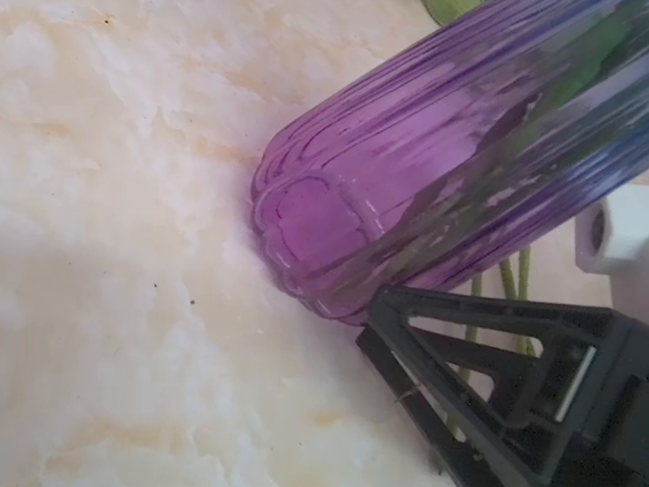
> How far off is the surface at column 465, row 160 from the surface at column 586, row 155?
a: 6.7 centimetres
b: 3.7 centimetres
b: 3.7 centimetres
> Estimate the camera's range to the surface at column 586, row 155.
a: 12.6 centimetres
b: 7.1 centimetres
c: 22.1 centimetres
c: 22.1 centimetres
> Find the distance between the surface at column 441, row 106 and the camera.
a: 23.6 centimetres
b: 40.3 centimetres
a: 23.6 centimetres
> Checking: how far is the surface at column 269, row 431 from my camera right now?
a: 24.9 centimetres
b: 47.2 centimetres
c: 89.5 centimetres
a: 24.9 centimetres
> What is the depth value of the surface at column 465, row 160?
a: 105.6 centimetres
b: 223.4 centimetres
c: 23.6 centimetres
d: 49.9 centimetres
c: 23.6 centimetres
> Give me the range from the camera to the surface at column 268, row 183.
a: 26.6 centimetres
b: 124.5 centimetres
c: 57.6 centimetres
a: 26.6 centimetres
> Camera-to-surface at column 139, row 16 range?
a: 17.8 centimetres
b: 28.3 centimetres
b: 28.3 centimetres
